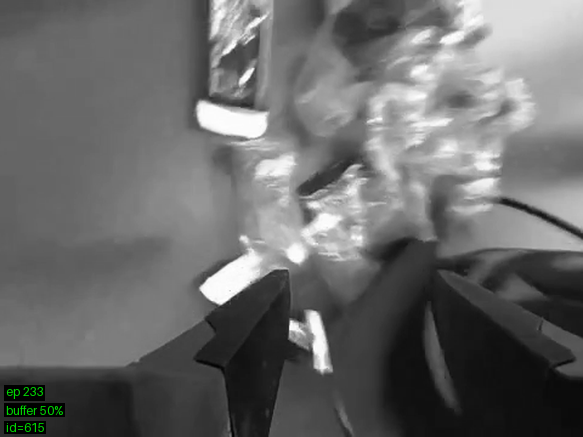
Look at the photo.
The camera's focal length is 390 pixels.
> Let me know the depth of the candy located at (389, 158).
20.0 cm.
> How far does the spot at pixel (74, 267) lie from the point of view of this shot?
15.2 cm.
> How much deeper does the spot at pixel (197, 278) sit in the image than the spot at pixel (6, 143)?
3.7 cm.
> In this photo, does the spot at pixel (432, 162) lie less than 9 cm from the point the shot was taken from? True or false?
False.
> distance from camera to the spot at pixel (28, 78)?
14.0 cm.
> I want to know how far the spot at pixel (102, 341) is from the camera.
15.9 cm.
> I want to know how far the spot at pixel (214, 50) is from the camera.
16.2 cm.
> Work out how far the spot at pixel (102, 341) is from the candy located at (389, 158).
15.2 cm.
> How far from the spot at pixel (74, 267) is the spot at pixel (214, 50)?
9.9 cm.
